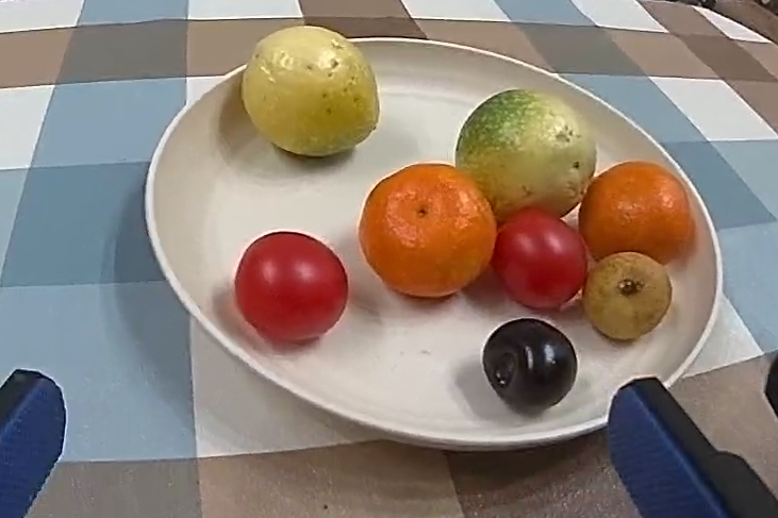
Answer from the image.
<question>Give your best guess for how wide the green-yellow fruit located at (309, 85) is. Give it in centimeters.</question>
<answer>4.9 centimeters</answer>
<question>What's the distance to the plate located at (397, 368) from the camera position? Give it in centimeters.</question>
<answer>18.4 centimeters</answer>
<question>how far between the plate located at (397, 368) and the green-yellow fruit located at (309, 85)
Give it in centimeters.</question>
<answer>10.2 centimeters</answer>
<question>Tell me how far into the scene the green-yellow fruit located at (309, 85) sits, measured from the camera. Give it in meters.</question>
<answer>0.227 meters</answer>
